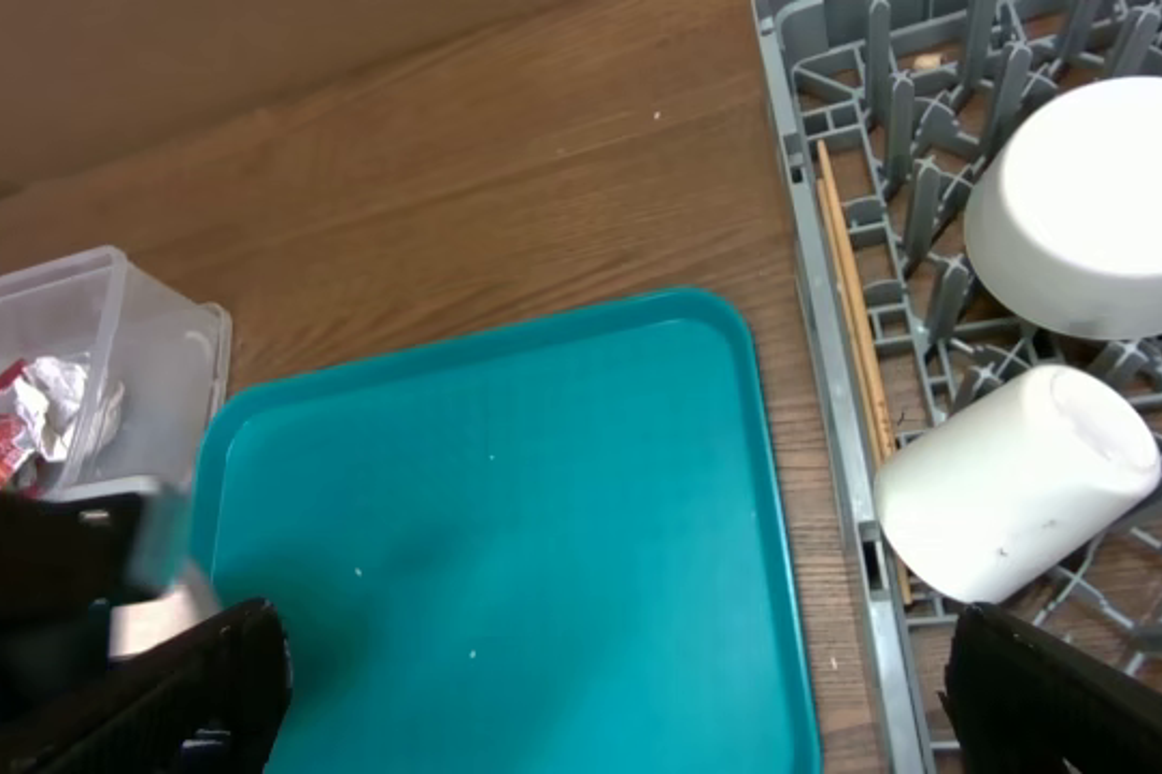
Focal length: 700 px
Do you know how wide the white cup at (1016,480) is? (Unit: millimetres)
approximately 64 millimetres
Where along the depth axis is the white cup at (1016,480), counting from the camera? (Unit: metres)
approximately 0.25 metres
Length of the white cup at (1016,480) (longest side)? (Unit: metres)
approximately 0.10 metres
